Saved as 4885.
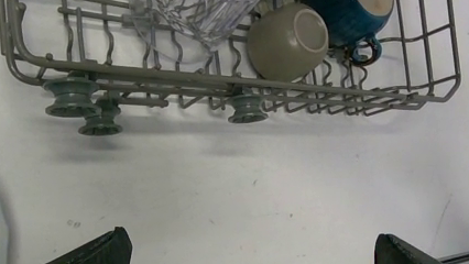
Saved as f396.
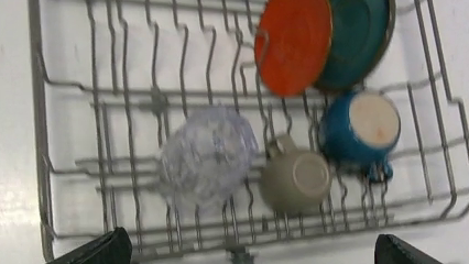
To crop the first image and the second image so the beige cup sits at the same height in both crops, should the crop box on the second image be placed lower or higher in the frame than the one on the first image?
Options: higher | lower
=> lower
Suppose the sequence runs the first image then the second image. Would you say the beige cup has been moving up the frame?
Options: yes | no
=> no
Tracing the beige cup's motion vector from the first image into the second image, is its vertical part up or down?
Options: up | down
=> down
